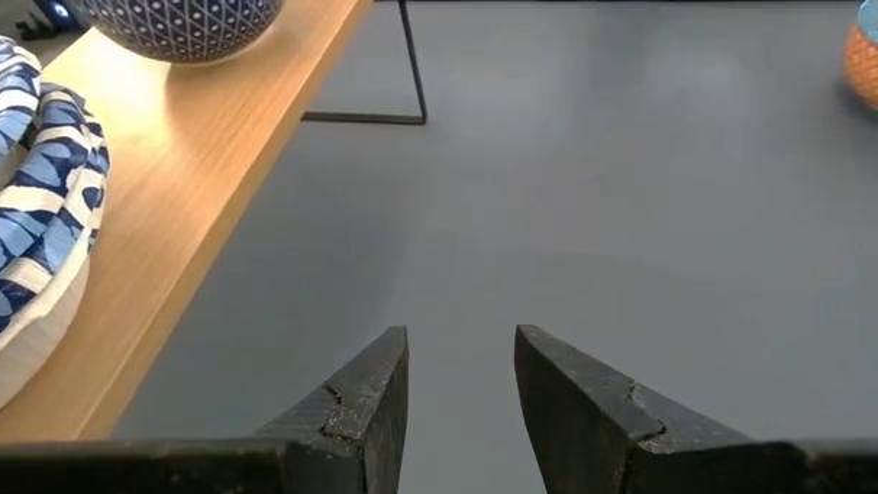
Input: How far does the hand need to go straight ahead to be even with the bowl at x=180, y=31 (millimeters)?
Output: 163 millimeters
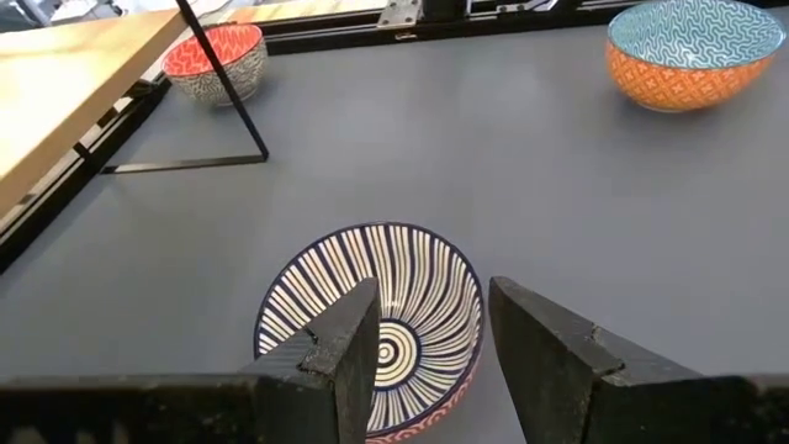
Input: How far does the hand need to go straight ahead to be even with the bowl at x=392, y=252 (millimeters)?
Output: 133 millimeters
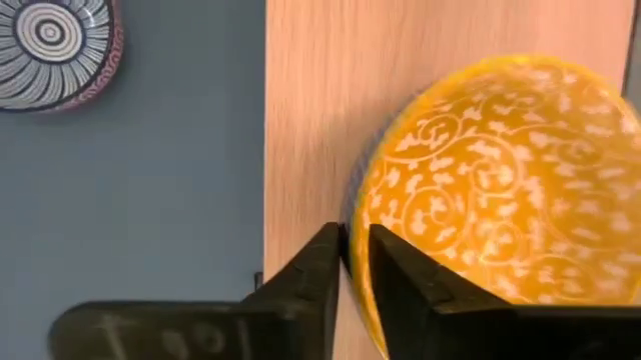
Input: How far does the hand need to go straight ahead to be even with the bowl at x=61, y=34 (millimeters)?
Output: 149 millimeters
